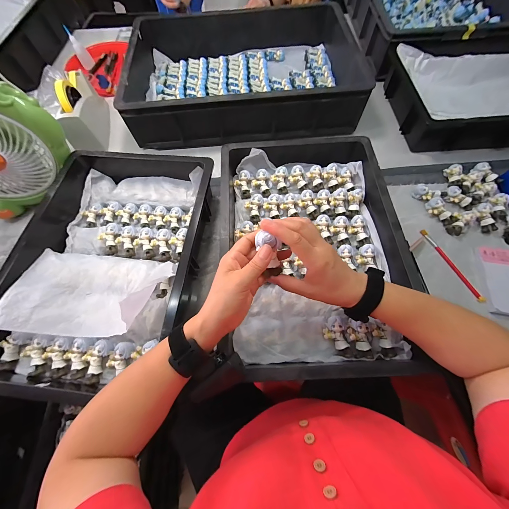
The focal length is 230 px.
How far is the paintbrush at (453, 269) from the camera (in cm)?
46.3
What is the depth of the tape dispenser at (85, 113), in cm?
60.4
